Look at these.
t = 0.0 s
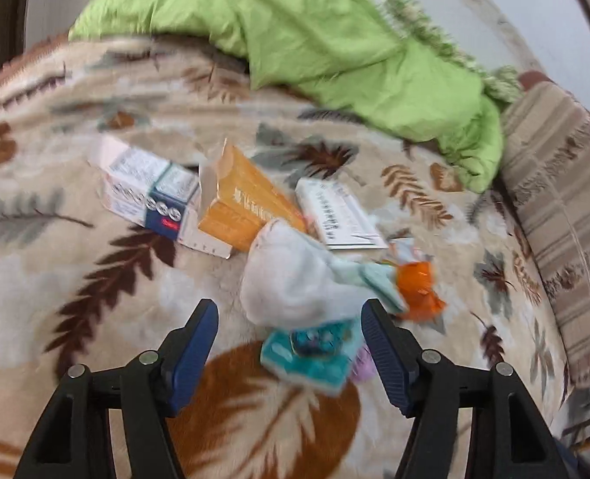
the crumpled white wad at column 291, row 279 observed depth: 13.5 centimetres
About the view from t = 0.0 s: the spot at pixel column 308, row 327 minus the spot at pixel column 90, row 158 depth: -3.4 centimetres
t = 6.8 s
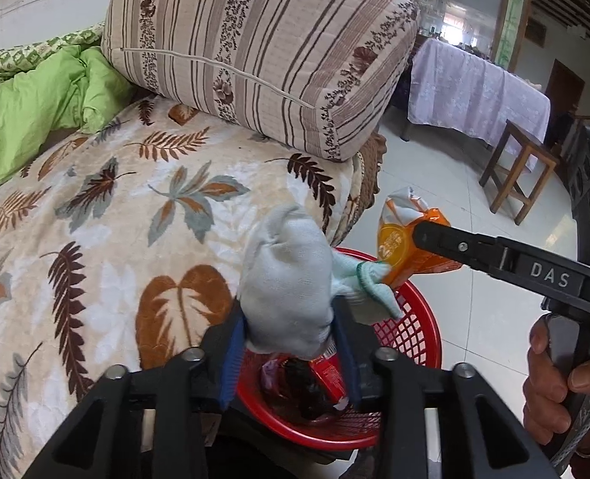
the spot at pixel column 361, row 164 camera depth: 51.5 centimetres
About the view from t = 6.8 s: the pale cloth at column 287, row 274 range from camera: 9.4 centimetres
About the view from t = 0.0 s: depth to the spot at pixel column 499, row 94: 54.5 centimetres
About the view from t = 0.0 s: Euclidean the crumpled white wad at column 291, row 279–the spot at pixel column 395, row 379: 7.5 centimetres
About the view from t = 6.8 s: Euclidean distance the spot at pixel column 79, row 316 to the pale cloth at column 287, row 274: 24.6 centimetres
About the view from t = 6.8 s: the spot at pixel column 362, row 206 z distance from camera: 61.7 centimetres
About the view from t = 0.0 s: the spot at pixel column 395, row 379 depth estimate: 7.3 centimetres
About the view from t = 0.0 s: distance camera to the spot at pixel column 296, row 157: 30.7 centimetres
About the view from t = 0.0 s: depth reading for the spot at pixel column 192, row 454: 10.2 centimetres
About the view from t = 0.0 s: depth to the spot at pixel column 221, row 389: 13.5 centimetres
